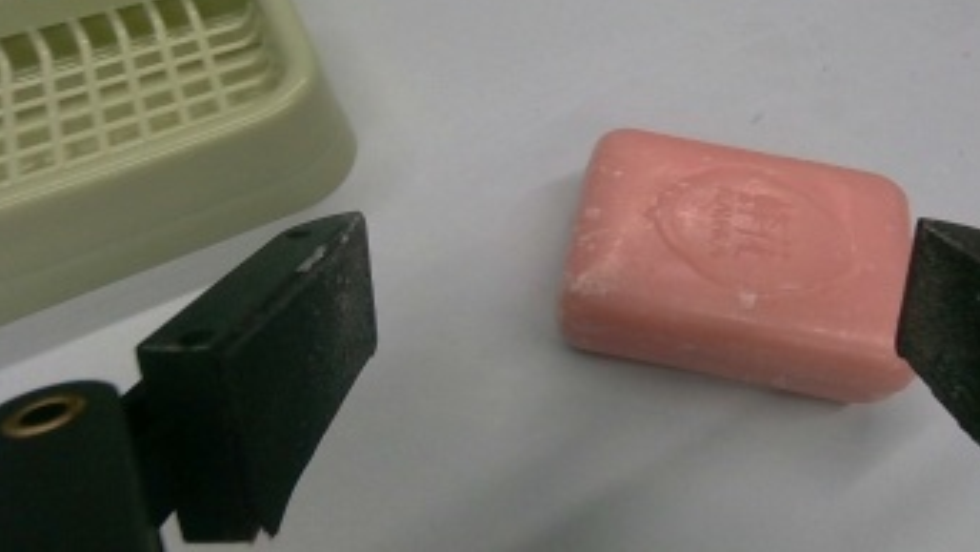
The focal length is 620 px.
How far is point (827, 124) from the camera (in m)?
0.195
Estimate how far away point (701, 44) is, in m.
0.212
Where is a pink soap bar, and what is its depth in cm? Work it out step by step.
Position in the image: (741, 247)
Endpoints: (727, 376), (771, 154)
Size in the image = √((771 − 727)² + (376 − 154)²) = 226 px
Physical size ≈ 5.3 cm
Distance from the camera = focal length × physical size ÷ size in the image = 620 × 5.3 ÷ 226 = 14.5 cm
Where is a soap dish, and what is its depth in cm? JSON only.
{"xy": [92, 38], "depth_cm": 17.9}
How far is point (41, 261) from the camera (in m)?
0.138
